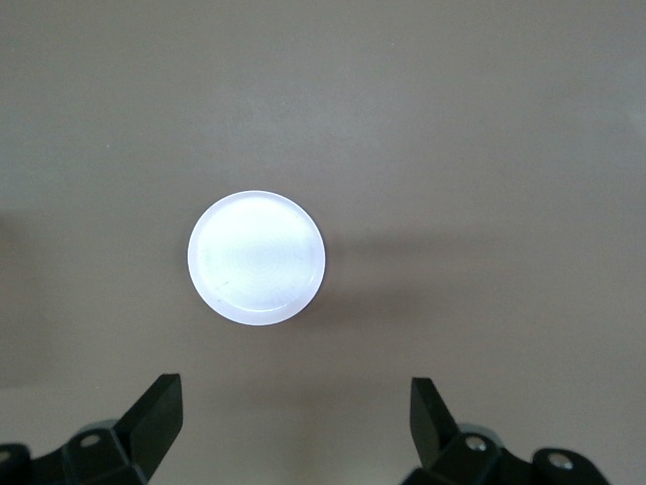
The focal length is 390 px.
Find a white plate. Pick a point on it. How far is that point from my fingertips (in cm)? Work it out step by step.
Where the fingertips would meet: at (299, 386), depth ≈ 16.4 cm
White plate: at (256, 250), depth ≈ 53.7 cm
Ahead = object depth - fingertip depth = 53.7 - 16.4 = 37.3 cm
Right of the fingertips ≈ -8.3 cm
Down from the fingertips ≈ -5.2 cm
Total distance = √(ahead² + right² + down²) = √(37.3² + (-8.3)² + (-5.2)²) = 38.6 cm
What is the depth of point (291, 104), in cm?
51.1
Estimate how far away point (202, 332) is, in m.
0.560
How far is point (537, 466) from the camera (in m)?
0.096
